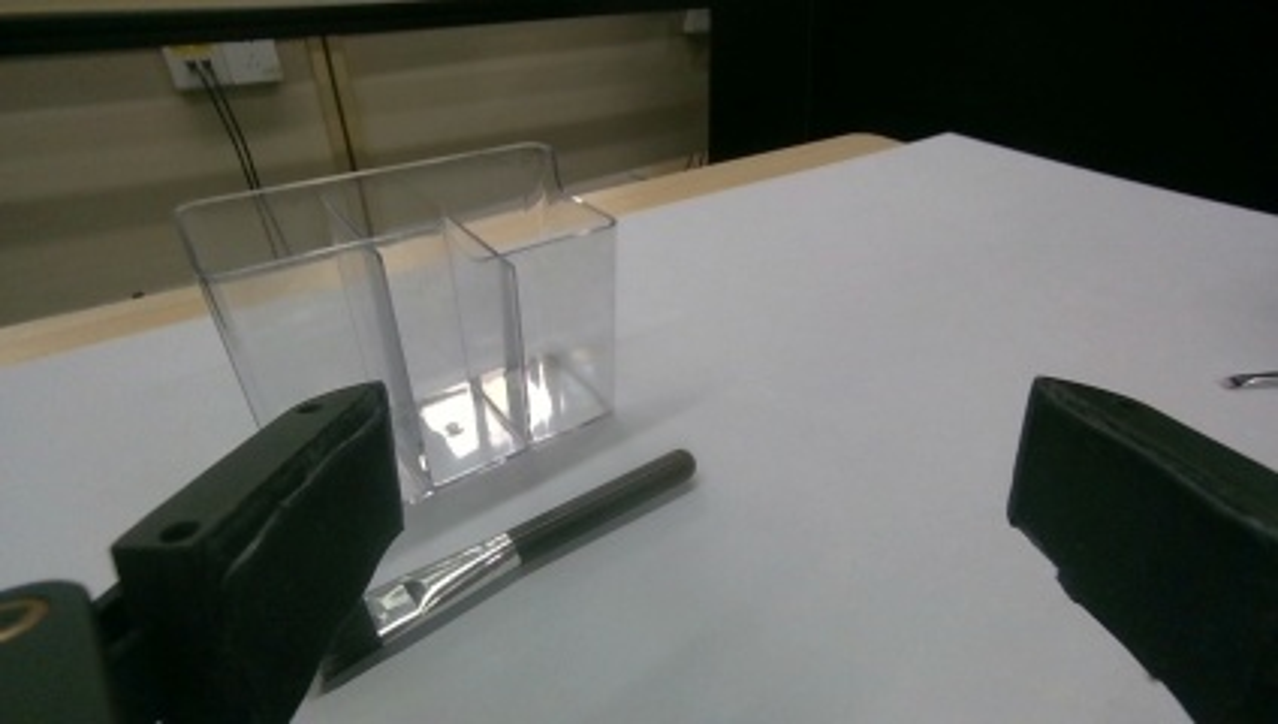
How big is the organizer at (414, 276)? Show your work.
True size ≈ 12.3 cm
Edges: (233, 364), (613, 295)
Size in the image = √((613 - 233)² + (364 - 295)²) = 386 px
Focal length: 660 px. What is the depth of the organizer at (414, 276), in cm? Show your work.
Distance from the camera = focal length · true size / size in the image = 660 · 12.3 / 386 = 21.0 cm
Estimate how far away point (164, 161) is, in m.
1.151
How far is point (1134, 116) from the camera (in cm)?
93.3
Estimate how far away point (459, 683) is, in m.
0.180
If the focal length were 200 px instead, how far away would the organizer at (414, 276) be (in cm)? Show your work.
Distance from the camera = focal length · true size / size in the image = 200 · 12.3 / 386 = 6.4 cm
